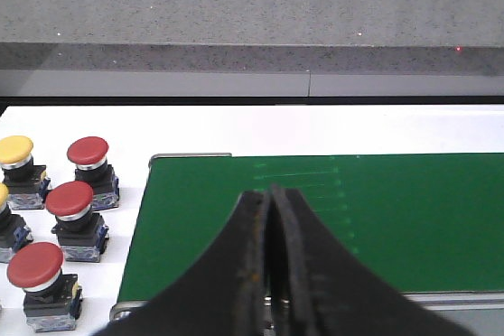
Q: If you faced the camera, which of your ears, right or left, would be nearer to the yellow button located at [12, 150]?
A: right
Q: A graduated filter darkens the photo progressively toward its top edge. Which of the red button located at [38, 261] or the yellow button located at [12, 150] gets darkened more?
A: the yellow button
